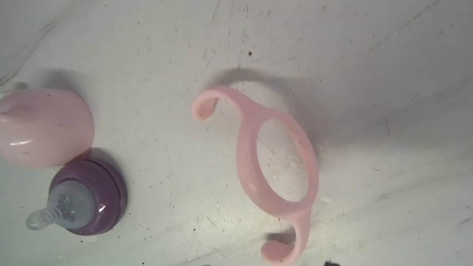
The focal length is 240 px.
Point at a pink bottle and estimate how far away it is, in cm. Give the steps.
Location: (37, 128)
Edges: (29, 89), (29, 166)
Apparent span = 166 - 89 = 77 px
Actual span ≈ 5.8 cm
Distance from the camera = focal length × actual span / apparent span = 240 × 5.8 / 77 = 18.1 cm
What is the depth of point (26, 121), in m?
0.19
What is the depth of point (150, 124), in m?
0.22
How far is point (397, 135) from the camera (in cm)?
17.7
